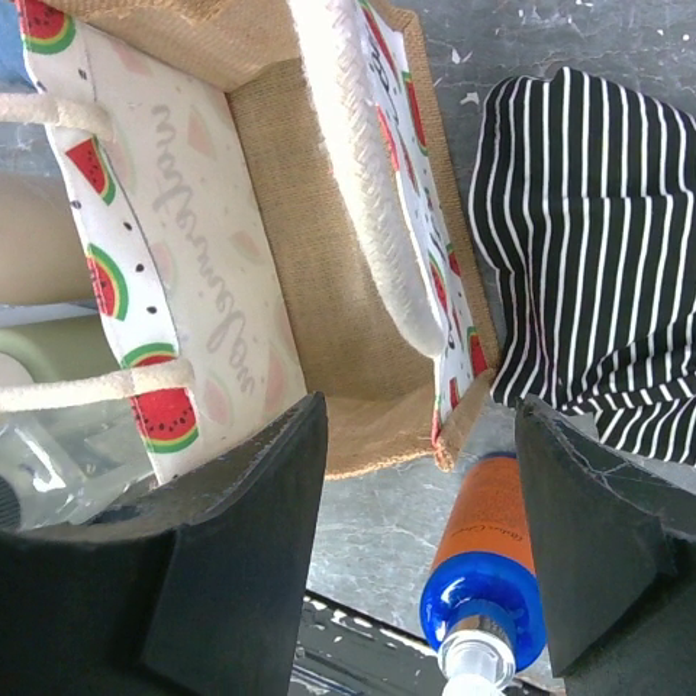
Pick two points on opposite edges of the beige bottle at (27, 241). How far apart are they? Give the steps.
Physical size ≈ 6.6 cm
Edges: (27, 176), (27, 303)
Size in pixels = 303 − 176 = 127 px
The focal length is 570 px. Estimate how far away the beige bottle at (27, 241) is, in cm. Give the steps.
Depth = focal length × physical size / size in pixels = 570 × 6.6 / 127 = 29.6 cm
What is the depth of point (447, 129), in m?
0.34
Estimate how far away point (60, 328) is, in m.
0.30
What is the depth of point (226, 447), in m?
0.28
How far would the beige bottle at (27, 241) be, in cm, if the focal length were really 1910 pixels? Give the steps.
Depth = focal length × physical size / size in pixels = 1910 × 6.6 / 127 = 99.3 cm
